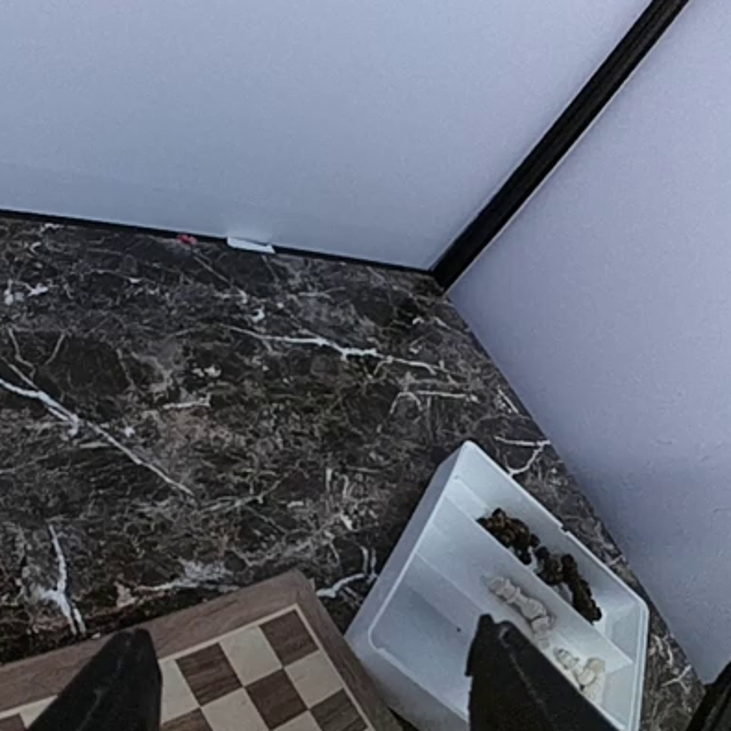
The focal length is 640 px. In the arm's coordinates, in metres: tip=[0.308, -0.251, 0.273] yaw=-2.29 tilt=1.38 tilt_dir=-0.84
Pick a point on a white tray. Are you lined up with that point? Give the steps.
White tray: at (413, 630)
Going straight down, the gripper lands: below the picture
Offset right in the picture ≈ 0.246 m
Offset up in the picture ≈ 0.167 m
Picture right, in the arm's axes = (cos(yaw), sin(yaw)) = (cos(-2.29), sin(-2.29)) = (-0.659, -0.752)
Picture up, in the arm's axes = (-sin(yaw), cos(yaw)) = (0.752, -0.659)
Move = offset right * picture right + offset up * picture up = 0.246 * (-0.659, -0.752) + 0.167 * (0.752, -0.659) = (-0.037, -0.295) m
Goal = tip + move = (0.308, -0.251) + (-0.037, -0.295) = (0.271, -0.546) m
Distance to move = sqrt((-0.037)^2 + (-0.295)^2) = 0.297 m
Lined up (within 0.02 m)? 0.297 >= 0.02, so no
